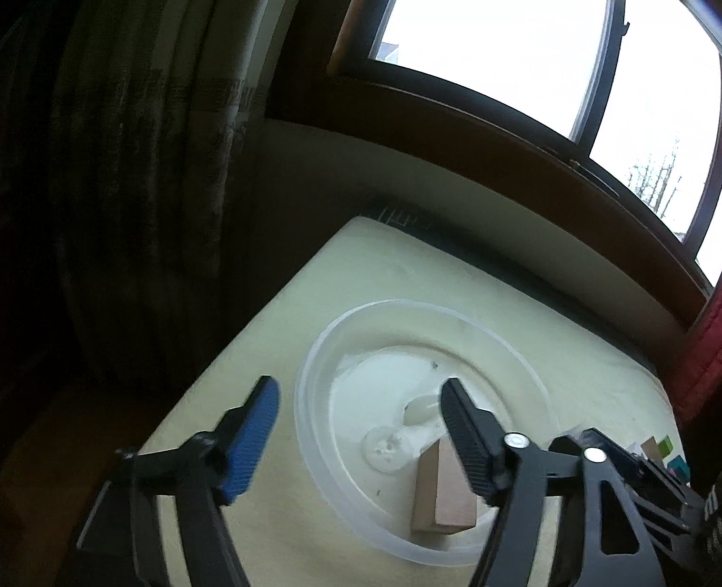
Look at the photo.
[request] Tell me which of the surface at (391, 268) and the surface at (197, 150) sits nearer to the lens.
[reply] The surface at (391, 268)
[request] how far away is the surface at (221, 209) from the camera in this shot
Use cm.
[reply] 50.0 cm
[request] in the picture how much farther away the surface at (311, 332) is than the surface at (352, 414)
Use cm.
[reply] 5.1 cm
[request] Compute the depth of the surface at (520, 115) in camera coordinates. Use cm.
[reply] 43.5 cm
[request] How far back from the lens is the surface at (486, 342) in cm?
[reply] 27.3 cm
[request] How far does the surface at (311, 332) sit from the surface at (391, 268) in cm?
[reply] 15.5 cm
